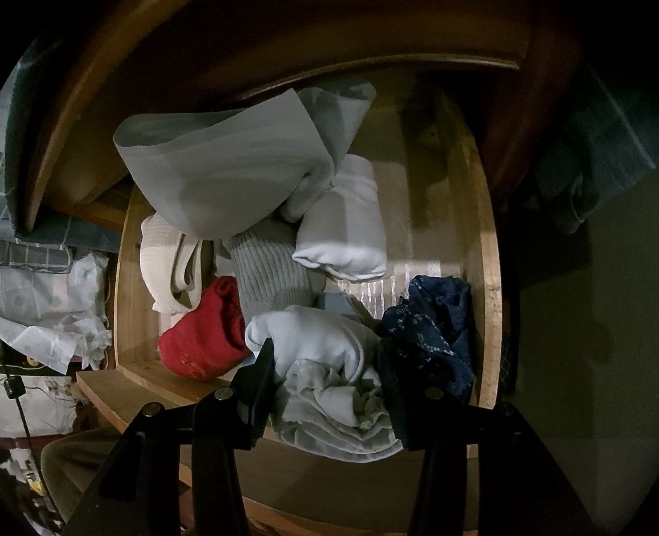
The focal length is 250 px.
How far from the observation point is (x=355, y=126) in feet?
0.357

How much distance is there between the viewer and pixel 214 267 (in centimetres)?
20.0

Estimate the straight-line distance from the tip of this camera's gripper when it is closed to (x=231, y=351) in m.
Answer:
0.078

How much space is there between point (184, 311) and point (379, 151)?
0.217m

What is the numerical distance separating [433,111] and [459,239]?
128 millimetres

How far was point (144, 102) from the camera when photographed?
7.0cm

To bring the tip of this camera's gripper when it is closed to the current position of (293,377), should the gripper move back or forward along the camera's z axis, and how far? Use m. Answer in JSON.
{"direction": "back", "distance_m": 0.028}

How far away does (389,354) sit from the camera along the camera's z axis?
103mm

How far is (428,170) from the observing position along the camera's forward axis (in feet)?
0.634

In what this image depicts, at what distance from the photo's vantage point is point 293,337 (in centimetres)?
11.0

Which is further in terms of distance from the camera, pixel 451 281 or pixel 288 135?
pixel 451 281

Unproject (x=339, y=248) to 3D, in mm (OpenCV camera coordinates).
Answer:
(7, -21, 161)

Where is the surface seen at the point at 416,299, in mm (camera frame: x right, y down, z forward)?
(55, 11, 151)

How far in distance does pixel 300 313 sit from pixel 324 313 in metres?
0.011

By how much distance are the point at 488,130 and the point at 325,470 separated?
0.209 meters

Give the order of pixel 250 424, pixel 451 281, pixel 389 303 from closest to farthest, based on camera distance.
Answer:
pixel 250 424 < pixel 451 281 < pixel 389 303

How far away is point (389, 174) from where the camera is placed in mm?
205

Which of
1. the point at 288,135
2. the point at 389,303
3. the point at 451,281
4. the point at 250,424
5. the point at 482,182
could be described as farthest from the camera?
the point at 389,303

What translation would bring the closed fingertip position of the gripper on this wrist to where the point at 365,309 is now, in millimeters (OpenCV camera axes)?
(28, -15, 66)

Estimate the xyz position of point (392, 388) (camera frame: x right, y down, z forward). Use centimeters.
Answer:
(2.4, 4.0, 8.7)

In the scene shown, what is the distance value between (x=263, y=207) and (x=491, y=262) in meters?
0.129

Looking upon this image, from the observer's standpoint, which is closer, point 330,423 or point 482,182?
point 330,423

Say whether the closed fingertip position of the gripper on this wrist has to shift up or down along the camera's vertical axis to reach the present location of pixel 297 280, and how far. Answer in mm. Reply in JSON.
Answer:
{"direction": "up", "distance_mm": 37}

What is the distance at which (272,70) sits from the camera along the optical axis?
7.3cm

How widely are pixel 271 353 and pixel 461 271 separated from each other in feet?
0.488

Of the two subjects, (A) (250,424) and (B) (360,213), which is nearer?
(A) (250,424)

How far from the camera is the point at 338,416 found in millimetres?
86
